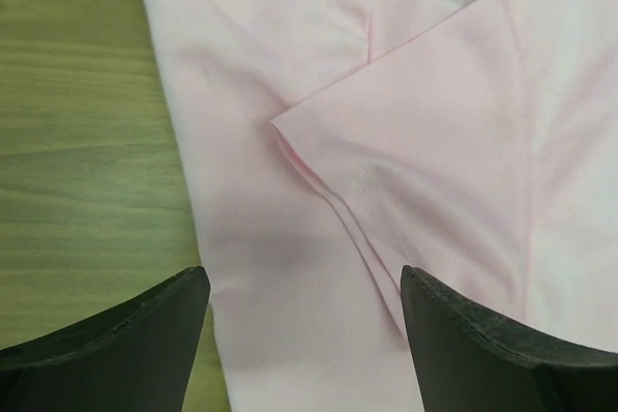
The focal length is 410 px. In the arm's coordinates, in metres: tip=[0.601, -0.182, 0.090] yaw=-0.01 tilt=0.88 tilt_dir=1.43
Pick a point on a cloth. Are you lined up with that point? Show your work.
Cloth: at (373, 125)
Where the gripper would land if it went straight down: (290, 259)
Error right in the image ≈ 0.042 m
Error up in the image ≈ 0.068 m
Image right, in the arm's axes = (cos(yaw), sin(yaw)) = (cos(-0.01), sin(-0.01)) = (1.000, -0.010)
Image up, in the arm's axes = (-sin(yaw), cos(yaw)) = (0.010, 1.000)
Move = error right · image right + error up · image up = 0.042 · (1.000, -0.010) + 0.068 · (0.010, 1.000) = (0.043, 0.068) m
New position = tip + move = (0.601, -0.182) + (0.043, 0.068) = (0.644, -0.114) m
Distance to move = √(0.043² + 0.068²) = 0.080 m
Lined up (within 0.02 m)? 0.080 ≥ 0.02, so no
